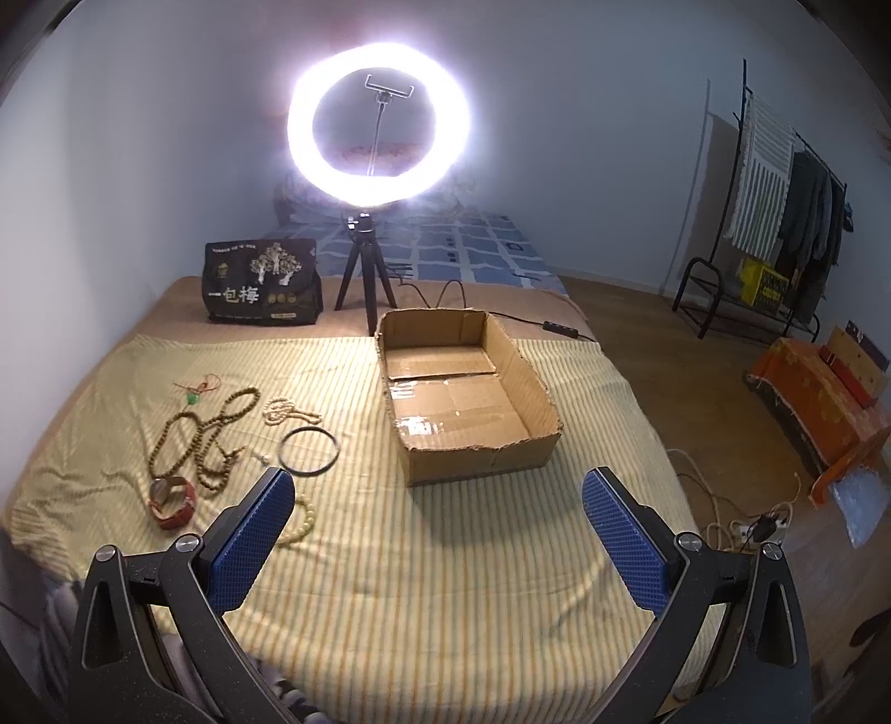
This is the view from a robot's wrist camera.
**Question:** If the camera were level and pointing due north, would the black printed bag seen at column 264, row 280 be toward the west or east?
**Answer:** West.

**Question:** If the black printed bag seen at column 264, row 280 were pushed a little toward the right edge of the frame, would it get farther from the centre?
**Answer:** No.

